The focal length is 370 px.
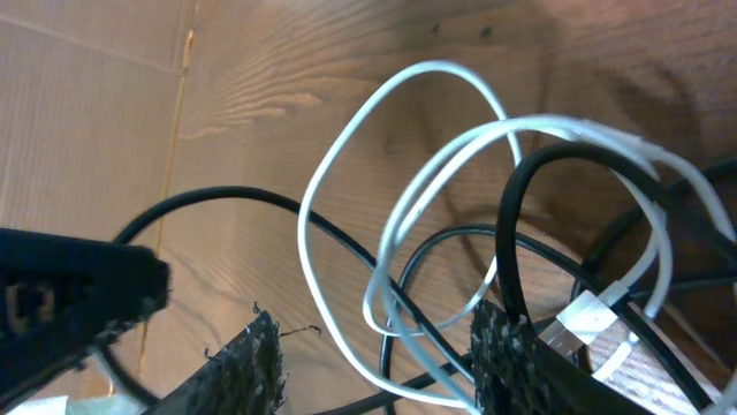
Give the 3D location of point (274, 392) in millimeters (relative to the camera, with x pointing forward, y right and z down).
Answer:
(92, -22, 46)

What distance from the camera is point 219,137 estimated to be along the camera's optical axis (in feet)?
1.625

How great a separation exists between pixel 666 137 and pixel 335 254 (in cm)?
18.9

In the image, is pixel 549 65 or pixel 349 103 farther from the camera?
pixel 349 103

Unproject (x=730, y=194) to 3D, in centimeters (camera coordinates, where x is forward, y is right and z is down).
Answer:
(10.7, 10.6, -0.3)

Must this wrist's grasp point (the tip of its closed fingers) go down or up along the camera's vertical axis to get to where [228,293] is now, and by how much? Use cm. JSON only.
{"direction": "down", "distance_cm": 5.9}

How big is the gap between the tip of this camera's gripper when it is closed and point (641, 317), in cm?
9.2

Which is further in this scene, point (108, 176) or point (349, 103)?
point (108, 176)

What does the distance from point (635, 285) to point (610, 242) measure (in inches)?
0.61

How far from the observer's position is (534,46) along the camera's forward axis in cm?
16.2

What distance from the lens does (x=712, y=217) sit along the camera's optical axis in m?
0.107

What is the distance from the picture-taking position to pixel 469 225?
6.84 inches

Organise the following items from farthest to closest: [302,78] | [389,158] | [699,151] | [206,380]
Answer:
[302,78]
[389,158]
[699,151]
[206,380]

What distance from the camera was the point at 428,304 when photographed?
0.188 metres

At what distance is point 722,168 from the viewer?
10.9cm

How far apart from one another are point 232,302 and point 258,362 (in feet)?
1.095

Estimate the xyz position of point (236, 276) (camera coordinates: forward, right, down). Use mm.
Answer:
(389, -134, 73)

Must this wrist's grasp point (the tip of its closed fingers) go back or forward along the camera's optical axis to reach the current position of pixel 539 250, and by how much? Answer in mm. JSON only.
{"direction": "forward", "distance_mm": 50}

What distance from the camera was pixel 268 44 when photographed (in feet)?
1.334

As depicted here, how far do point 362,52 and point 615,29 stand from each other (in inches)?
6.51

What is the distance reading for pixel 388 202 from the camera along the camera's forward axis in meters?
0.221

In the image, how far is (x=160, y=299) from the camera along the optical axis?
0.107 m

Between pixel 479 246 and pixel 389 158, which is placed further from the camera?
pixel 389 158

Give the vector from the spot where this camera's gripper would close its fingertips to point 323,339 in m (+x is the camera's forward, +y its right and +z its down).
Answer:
(0.160, -0.029, 0.056)

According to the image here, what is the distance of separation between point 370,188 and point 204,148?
0.394m

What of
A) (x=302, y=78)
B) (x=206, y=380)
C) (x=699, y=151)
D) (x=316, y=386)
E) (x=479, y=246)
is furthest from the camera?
(x=302, y=78)

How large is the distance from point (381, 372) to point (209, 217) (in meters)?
0.363
